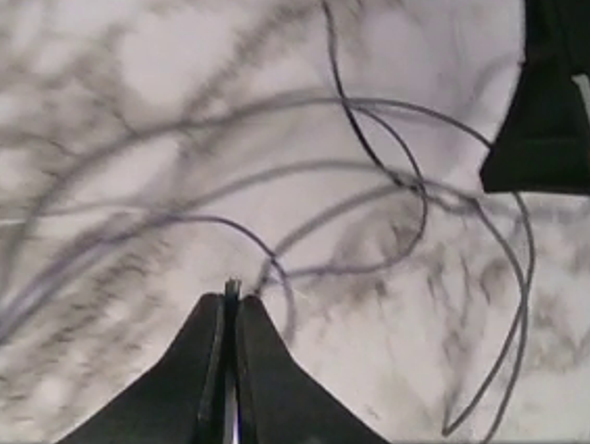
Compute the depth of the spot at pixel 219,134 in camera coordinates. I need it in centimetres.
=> Approx. 37.9 centimetres
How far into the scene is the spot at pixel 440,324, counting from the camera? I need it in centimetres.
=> Approx. 41.0 centimetres
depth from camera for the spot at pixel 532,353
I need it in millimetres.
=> Approx. 433 millimetres
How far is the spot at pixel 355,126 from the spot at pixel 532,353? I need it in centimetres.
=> Approx. 15.0 centimetres
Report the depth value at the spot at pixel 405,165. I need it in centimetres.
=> Approx. 42.5 centimetres
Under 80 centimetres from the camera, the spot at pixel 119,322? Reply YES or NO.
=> YES
